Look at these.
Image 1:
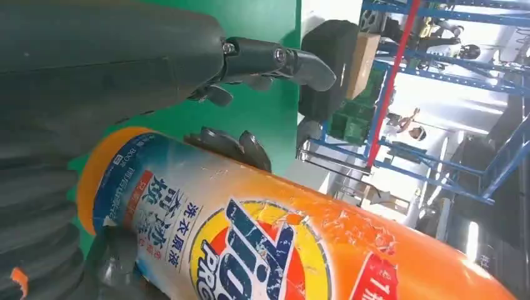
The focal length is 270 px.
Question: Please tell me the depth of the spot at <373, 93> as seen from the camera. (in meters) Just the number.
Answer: 2.11

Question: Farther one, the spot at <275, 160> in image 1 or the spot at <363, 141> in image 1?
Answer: spot at <363, 141> in image 1

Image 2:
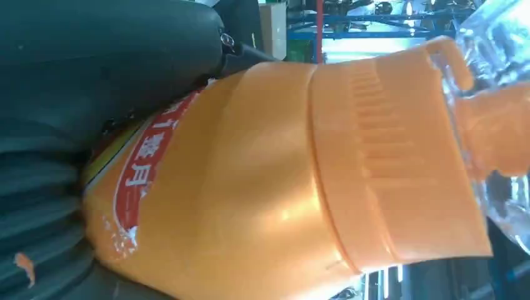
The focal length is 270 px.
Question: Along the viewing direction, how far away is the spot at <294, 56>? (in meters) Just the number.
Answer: 2.15

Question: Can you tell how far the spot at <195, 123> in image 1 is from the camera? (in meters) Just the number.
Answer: 0.46

